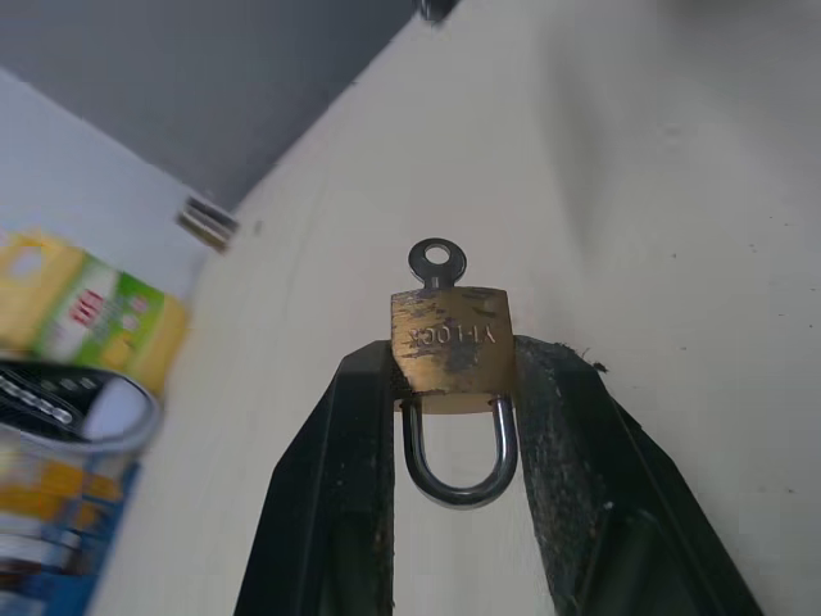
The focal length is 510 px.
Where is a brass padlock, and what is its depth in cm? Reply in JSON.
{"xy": [452, 333], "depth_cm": 9.5}
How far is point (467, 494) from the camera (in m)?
0.091
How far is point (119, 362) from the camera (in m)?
0.550
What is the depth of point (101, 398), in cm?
50.6
